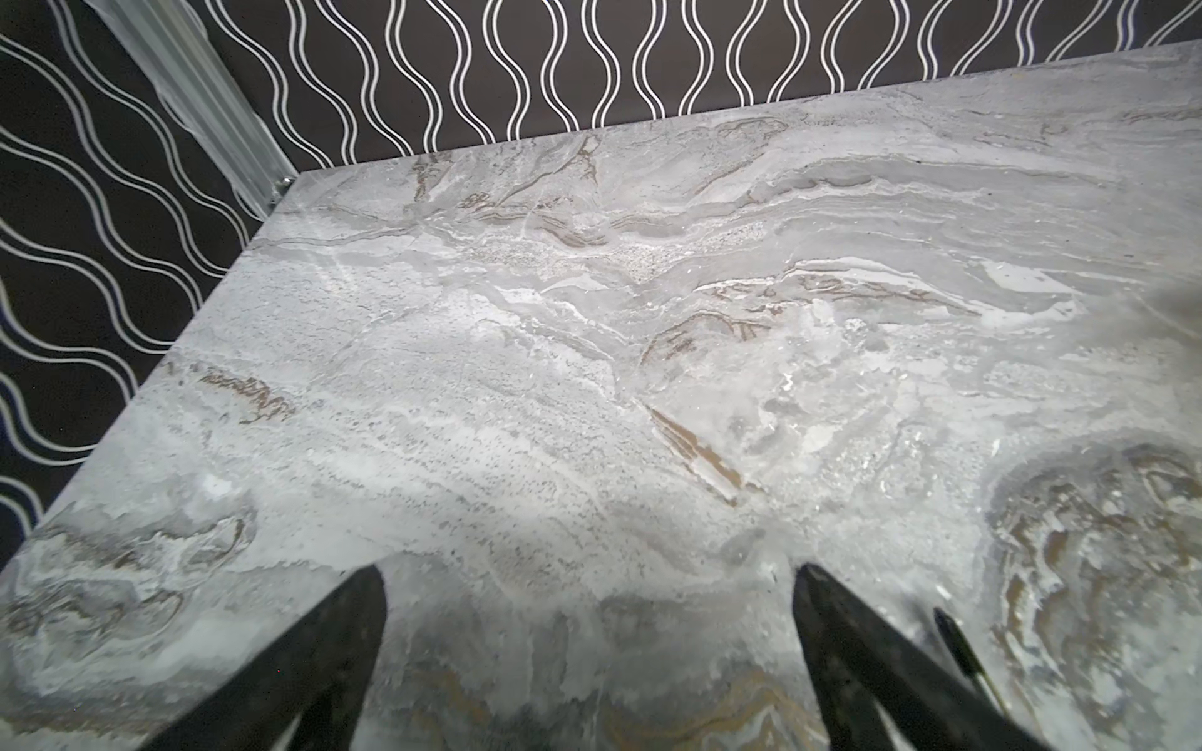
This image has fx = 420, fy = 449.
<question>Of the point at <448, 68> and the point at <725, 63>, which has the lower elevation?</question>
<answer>point at <725, 63></answer>
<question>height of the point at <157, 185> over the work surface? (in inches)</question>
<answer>1.1</answer>
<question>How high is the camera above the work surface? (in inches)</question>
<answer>6.1</answer>
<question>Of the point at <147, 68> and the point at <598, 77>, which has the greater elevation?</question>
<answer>point at <147, 68></answer>
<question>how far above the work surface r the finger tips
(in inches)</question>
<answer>2.0</answer>
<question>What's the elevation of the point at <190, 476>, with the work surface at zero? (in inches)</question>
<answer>0.0</answer>
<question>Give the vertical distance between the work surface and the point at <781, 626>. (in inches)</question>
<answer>0.0</answer>
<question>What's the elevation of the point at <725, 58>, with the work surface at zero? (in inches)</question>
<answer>0.9</answer>
